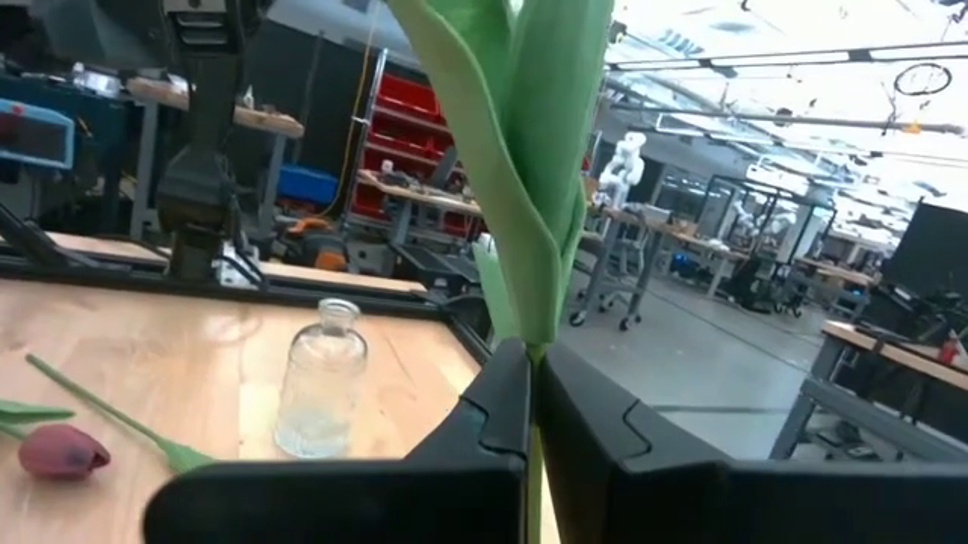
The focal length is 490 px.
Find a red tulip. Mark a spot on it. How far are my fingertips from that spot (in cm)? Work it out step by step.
Where the fingertips would meet: pixel (534, 357), depth ≈ 10.9 cm
Red tulip: pixel (62, 454), depth ≈ 30.5 cm
Forward = object depth − fingertip depth = 30.5 − 10.9 = 19.6 cm
Right of the fingertips ≈ -27.8 cm
Down from the fingertips ≈ 9.5 cm
Distance = √(forward² + right² + down²) = √(19.6² + (-27.8)² + 9.5²) = 35.3 cm
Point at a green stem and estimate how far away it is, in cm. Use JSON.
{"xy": [8, 429], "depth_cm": 33.6}
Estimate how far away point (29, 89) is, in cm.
193.6
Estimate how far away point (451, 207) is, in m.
3.186
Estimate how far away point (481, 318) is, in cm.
81.4
